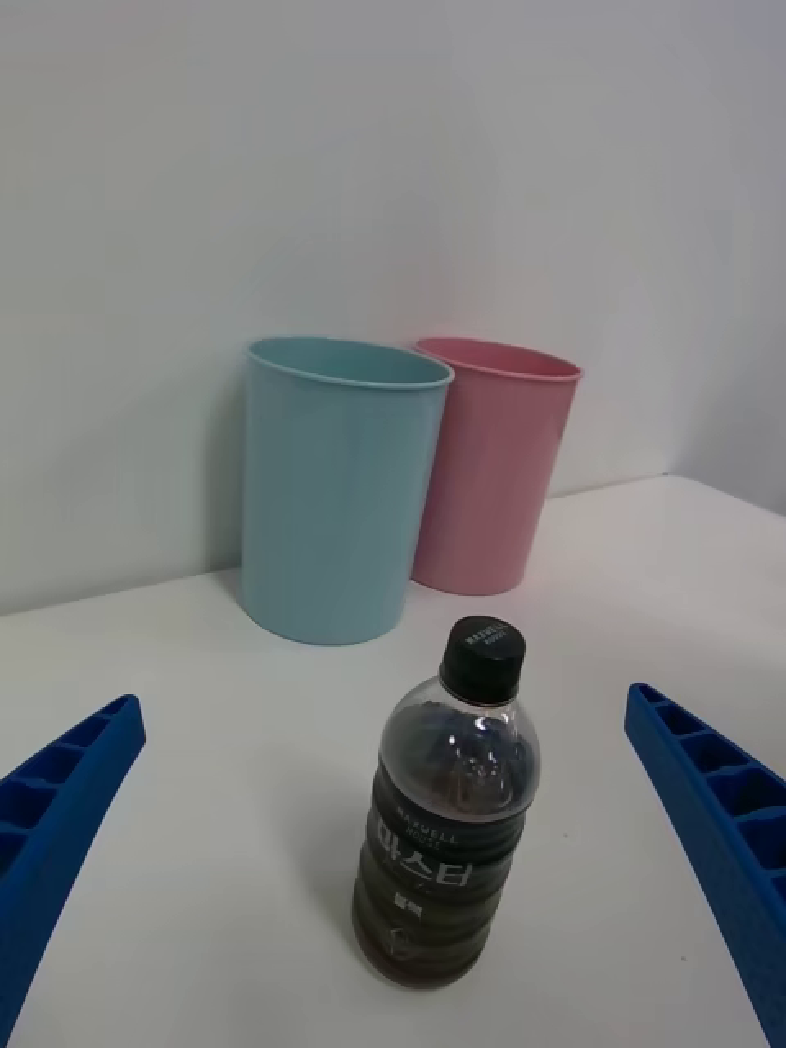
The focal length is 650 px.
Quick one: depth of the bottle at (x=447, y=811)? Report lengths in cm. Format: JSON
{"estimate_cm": 25.0}

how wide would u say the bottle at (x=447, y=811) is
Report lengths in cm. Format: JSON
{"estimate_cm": 6.6}

